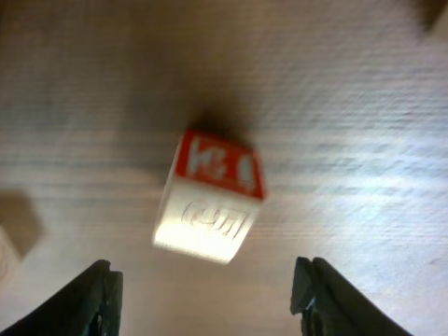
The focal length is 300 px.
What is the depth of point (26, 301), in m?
0.197
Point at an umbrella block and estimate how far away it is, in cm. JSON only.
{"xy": [213, 199], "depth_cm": 9.2}
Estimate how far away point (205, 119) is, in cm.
11.4
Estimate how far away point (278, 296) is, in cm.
17.2
